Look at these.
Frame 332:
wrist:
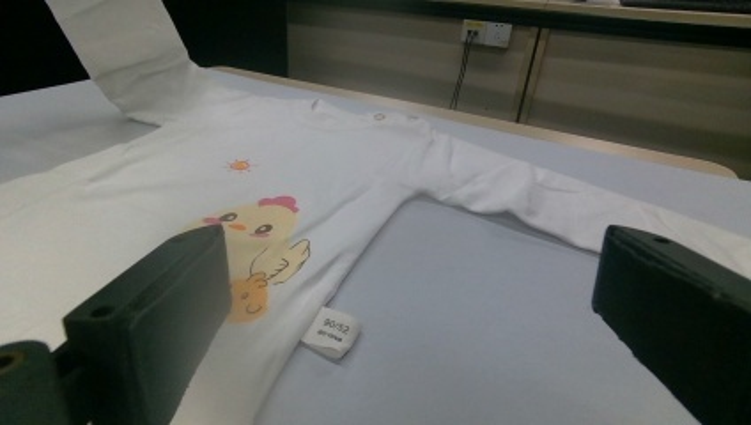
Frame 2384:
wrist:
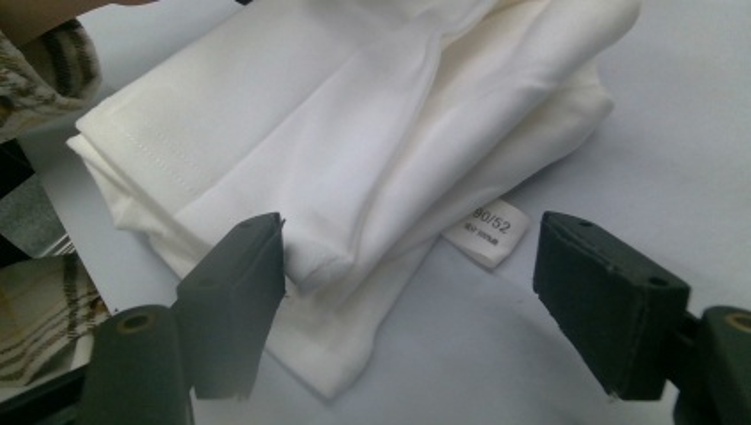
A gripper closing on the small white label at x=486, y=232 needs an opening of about 1.9 cm.
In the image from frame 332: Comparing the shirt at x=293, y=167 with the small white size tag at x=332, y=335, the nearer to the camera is the small white size tag.
